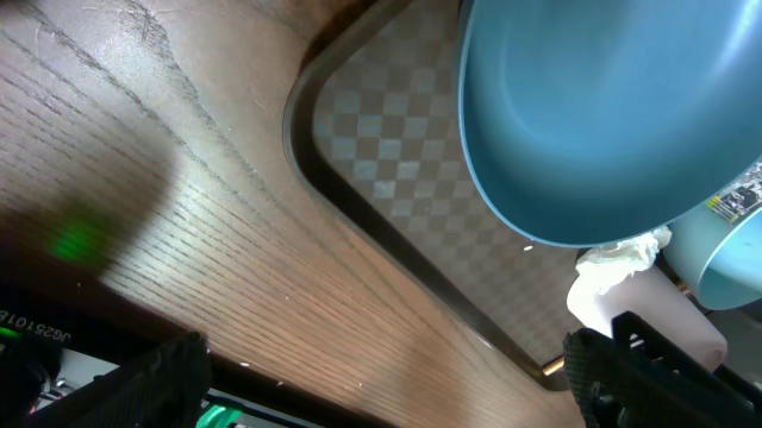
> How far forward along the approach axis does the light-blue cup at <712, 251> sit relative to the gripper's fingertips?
5.8 inches in the pointing direction.
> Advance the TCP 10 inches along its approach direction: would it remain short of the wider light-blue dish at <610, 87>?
no
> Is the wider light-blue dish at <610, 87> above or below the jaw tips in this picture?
In the picture, the wider light-blue dish at <610, 87> is above the jaw tips.
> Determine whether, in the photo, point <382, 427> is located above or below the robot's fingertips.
Point <382, 427> appears below the robot's fingertips in the photo.
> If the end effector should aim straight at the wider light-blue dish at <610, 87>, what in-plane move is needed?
Translate 5.1 inches to the right and 1.6 inches up.
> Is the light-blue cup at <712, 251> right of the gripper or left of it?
From what I can see, right.
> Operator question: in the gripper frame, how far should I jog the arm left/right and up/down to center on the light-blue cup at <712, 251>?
The in-plane displacement from the gripper axis to the light-blue cup at <712, 251> amounts to 8.6 inches to the right and 2.4 inches down.
